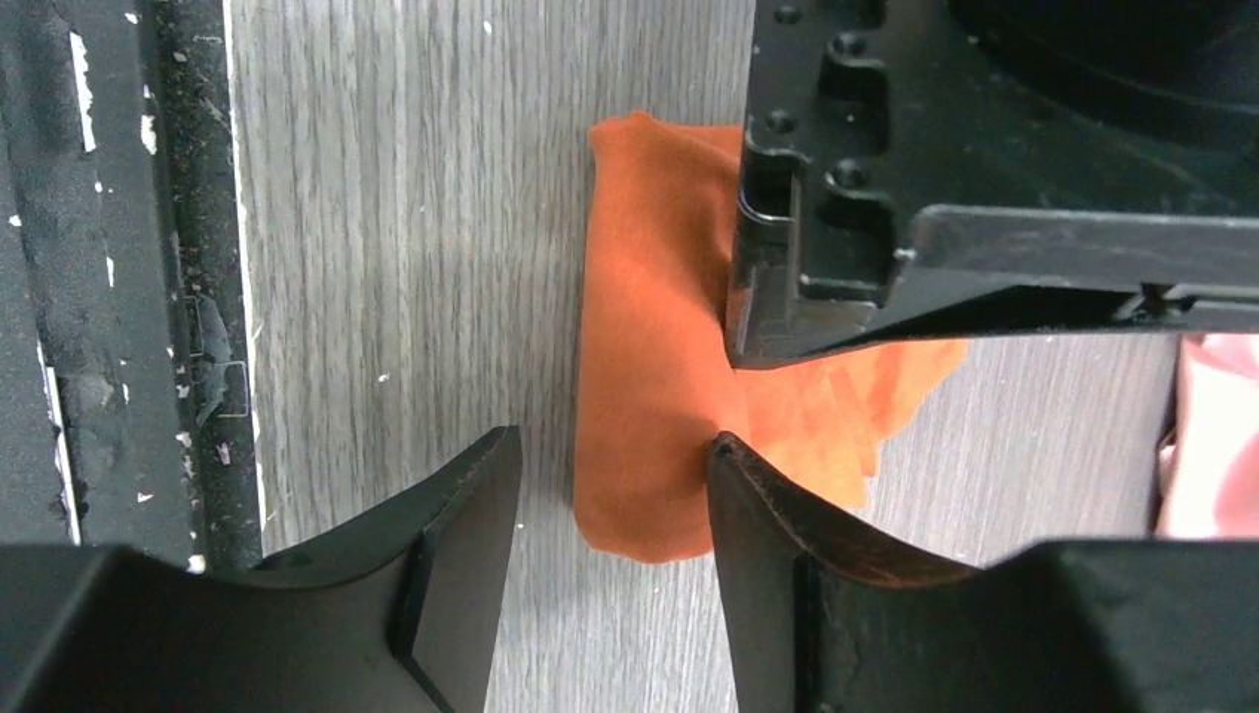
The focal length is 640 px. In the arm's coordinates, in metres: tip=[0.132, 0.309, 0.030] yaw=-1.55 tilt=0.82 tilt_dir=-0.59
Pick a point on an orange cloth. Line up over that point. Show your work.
Orange cloth: at (815, 412)
Spot straight below the gripper: (596, 435)
Error right in the picture ~ 0.068 m
Error up in the picture ~ -0.003 m
Picture right, in the arm's axes = (cos(yaw), sin(yaw)) = (cos(-1.55), sin(-1.55)) = (0.021, -1.000)
Picture up, in the arm's axes = (-sin(yaw), cos(yaw)) = (1.000, 0.021)
Move = error right * picture right + error up * picture up = 0.068 * (0.021, -1.000) + (-0.003) * (1.000, 0.021) = (-0.002, -0.068) m
Target = tip + move = (0.132, 0.309) + (-0.002, -0.068) = (0.130, 0.241) m
Distance to move = sqrt((-0.002)**2 + (-0.068)**2) = 0.068 m
Lined up before the move (within 0.02 m)? 0.068 >= 0.02, so no
